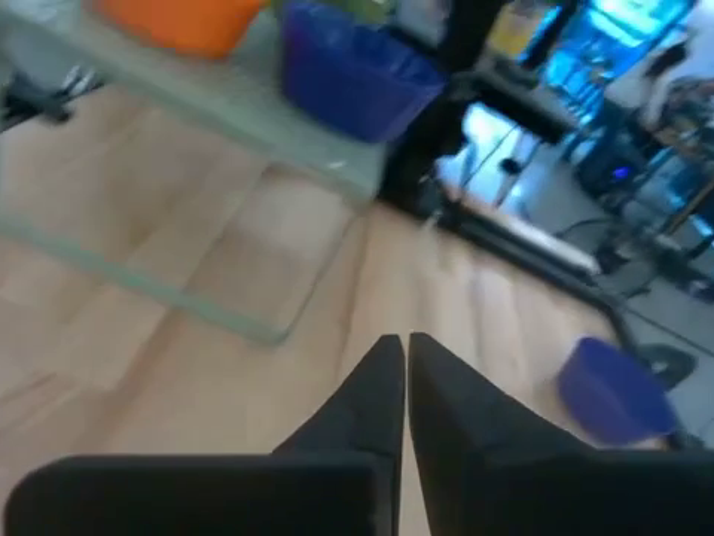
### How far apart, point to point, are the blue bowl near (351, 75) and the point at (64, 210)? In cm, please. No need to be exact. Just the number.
25

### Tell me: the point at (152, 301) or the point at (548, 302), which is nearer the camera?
point at (152, 301)

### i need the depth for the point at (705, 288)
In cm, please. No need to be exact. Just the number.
383

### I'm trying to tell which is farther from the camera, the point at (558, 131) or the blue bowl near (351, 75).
point at (558, 131)

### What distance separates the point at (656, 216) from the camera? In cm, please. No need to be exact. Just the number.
428

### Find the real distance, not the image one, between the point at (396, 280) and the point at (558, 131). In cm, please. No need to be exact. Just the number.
68

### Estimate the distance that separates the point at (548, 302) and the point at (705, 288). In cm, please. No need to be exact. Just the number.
407

